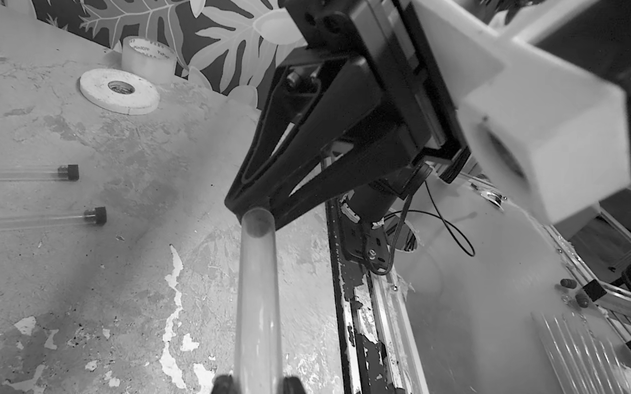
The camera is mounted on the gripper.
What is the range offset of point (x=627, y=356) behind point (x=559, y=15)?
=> Approximately 49.6 cm.
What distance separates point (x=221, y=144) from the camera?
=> Approximately 53.7 cm.
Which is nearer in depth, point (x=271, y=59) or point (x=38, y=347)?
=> Point (x=38, y=347).
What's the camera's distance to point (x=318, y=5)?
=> Approximately 14.6 cm.
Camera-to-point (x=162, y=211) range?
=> Approximately 37.2 cm.
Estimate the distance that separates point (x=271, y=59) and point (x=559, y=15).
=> Approximately 66.3 cm.
